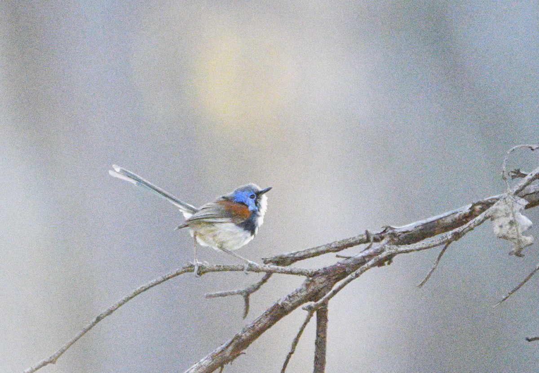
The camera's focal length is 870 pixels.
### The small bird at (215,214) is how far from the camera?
Roughly 59.3 centimetres.

